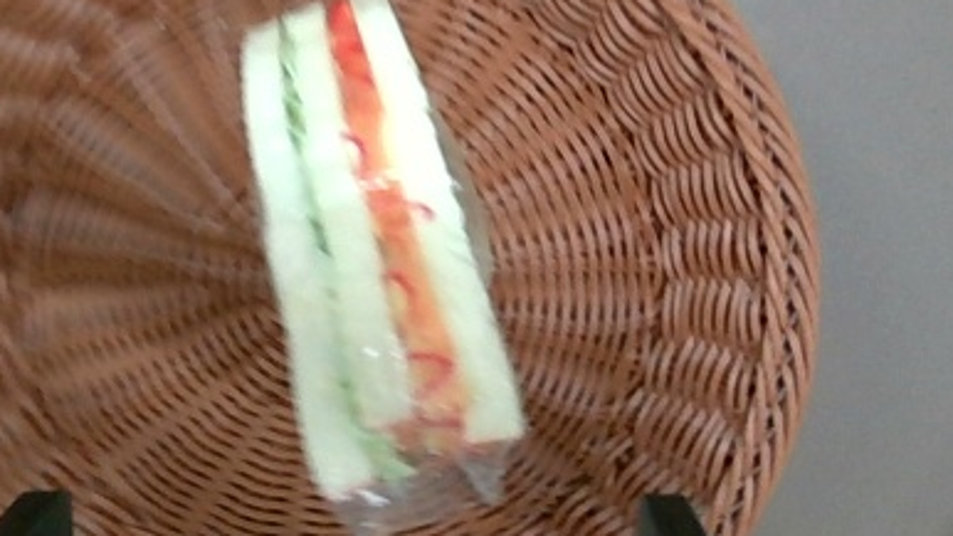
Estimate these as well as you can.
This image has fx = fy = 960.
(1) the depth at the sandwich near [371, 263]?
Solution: Approx. 227 mm.
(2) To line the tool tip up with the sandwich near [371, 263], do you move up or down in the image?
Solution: Up.
